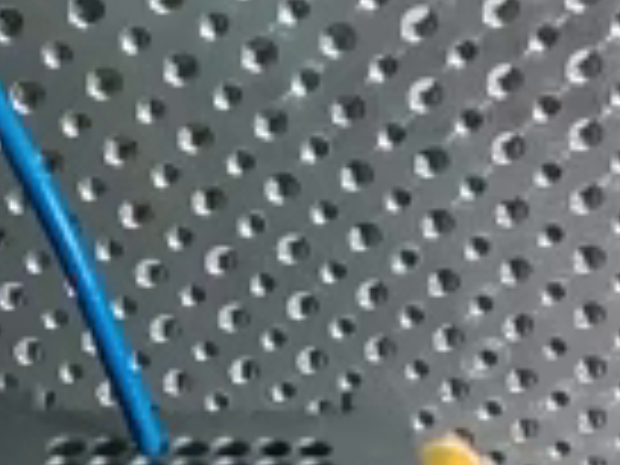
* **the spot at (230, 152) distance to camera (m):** 0.362
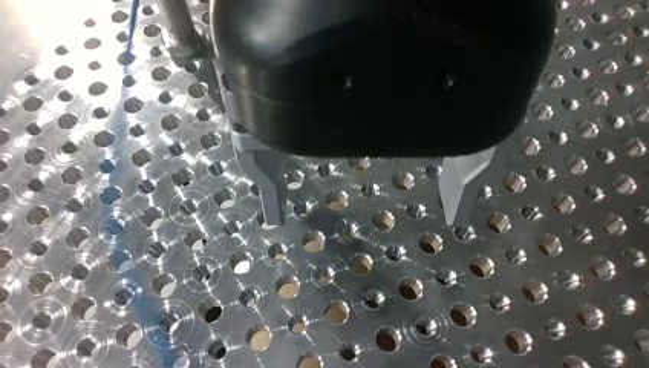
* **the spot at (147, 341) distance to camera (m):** 0.163
